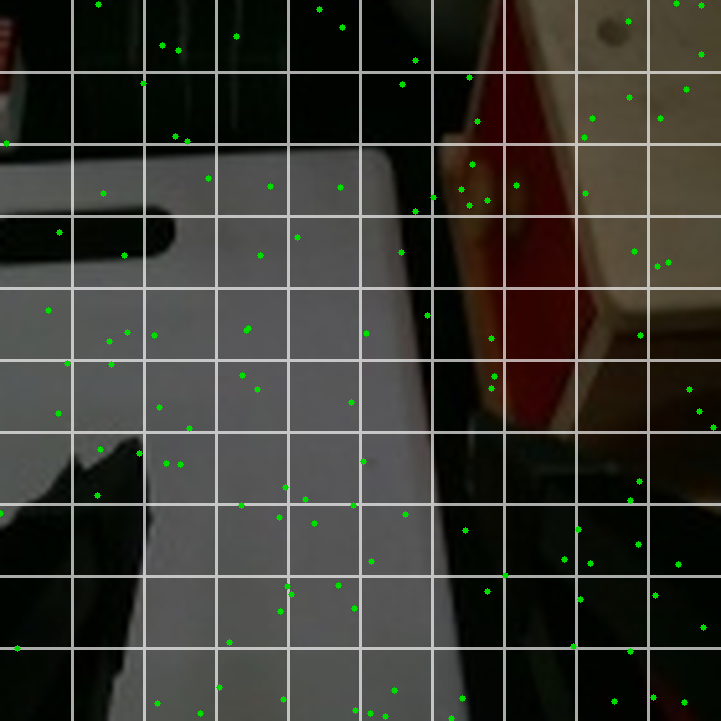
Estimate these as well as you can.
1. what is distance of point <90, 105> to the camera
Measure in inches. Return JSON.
{"answer_in": 12.7}
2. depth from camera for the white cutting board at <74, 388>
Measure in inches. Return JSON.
{"answer_in": 10.8}
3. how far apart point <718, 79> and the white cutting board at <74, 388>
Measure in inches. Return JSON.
{"answer_in": 8.3}
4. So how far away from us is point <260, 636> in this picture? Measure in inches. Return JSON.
{"answer_in": 9.5}
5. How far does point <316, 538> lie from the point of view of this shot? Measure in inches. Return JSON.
{"answer_in": 10.1}
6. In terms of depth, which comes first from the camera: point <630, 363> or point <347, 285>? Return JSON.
{"answer": "point <630, 363>"}
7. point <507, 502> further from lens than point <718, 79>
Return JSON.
{"answer": false}
